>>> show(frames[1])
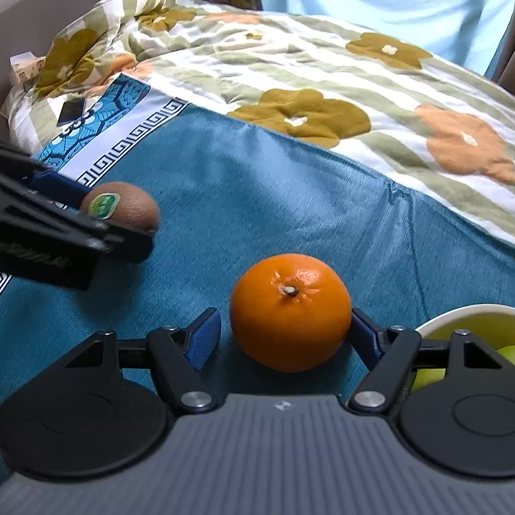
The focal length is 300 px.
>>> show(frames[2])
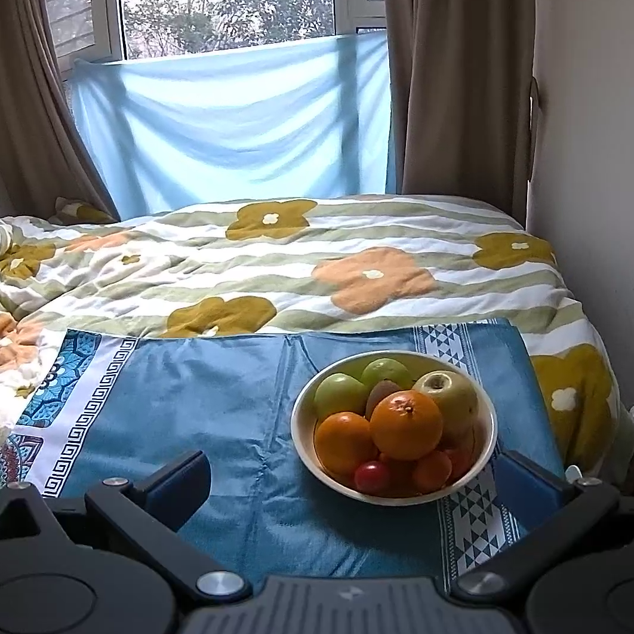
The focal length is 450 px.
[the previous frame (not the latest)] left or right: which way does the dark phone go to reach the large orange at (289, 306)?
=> Right.
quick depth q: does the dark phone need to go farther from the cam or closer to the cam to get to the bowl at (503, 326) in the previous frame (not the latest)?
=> Closer.
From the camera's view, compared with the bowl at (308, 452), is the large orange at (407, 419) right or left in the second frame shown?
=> Right.
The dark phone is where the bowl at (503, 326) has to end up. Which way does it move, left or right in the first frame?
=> Left.
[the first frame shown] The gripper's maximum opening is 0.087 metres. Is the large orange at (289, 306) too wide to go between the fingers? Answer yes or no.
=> No.
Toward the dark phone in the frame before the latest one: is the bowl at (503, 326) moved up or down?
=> Up.
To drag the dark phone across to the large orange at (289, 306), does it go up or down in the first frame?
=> Down.
